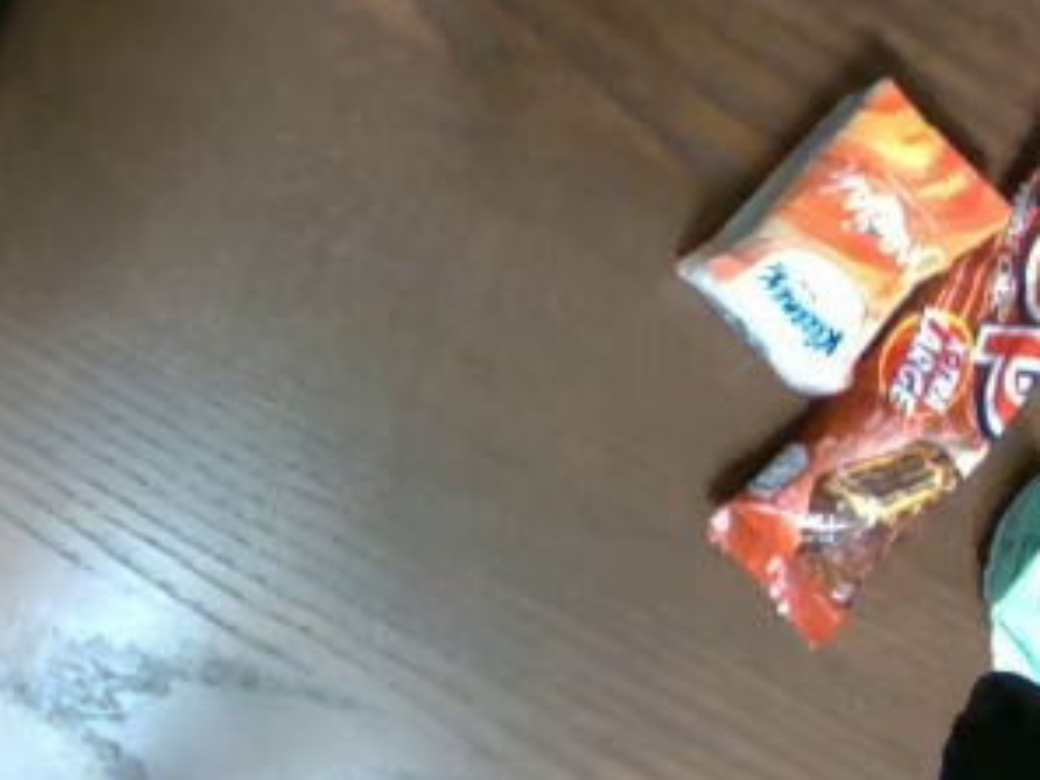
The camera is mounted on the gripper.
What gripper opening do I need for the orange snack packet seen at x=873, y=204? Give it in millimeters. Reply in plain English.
For the orange snack packet seen at x=873, y=204, the width is 45 millimeters.
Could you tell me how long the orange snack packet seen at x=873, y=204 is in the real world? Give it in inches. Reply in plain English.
In real life, the orange snack packet seen at x=873, y=204 is about 2.9 inches long.
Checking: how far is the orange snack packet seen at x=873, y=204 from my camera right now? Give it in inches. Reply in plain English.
In camera coordinates, the orange snack packet seen at x=873, y=204 has a depth of 11.6 inches.
